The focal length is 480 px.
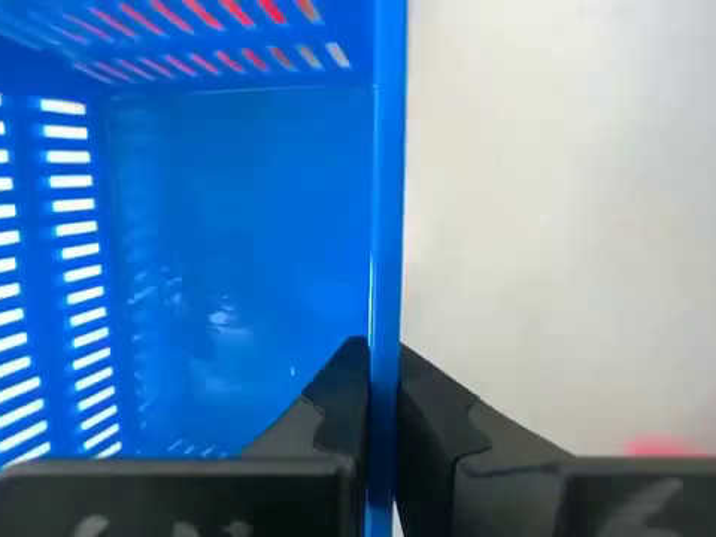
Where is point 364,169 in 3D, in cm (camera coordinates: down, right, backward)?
(-3.6, 0.2, -17.7)

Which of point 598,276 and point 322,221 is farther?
point 598,276

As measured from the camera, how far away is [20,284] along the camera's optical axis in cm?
15.8

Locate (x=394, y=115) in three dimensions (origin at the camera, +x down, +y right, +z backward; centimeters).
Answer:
(-2.4, 0.6, -7.8)

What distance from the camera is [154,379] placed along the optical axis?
0.20m

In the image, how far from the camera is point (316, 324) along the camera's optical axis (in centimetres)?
18.7

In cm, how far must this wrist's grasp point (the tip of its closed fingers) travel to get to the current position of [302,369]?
8.7

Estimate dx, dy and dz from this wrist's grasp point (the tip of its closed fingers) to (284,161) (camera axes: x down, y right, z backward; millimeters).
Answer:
(-60, -32, -71)

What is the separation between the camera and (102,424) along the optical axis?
18.8 cm

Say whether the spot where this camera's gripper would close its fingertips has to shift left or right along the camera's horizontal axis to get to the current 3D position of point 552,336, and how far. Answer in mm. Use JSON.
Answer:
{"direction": "right", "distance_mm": 94}

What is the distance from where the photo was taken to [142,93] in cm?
18.5

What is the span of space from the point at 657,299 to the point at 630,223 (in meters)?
0.04

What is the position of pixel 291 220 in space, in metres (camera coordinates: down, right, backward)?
(-0.019, -0.026, -0.184)

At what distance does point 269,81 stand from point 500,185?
0.14 metres

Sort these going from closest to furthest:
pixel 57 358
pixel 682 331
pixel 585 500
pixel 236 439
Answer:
pixel 585 500
pixel 57 358
pixel 236 439
pixel 682 331

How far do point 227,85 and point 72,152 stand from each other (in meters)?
0.06

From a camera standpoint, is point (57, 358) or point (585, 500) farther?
point (57, 358)

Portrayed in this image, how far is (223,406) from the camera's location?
0.649ft

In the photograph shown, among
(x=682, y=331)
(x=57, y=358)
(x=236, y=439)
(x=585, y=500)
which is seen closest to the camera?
(x=585, y=500)

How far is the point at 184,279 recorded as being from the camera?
0.636 ft

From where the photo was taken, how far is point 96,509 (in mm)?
34

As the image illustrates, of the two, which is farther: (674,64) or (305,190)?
(674,64)

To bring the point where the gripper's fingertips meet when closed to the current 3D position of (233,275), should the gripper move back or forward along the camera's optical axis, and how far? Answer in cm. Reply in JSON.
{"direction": "forward", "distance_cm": 8.1}

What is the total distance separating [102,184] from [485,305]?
192 millimetres

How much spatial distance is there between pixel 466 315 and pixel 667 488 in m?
0.23

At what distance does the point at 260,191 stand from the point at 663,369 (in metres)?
0.20

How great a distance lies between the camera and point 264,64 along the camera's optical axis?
0.542 feet
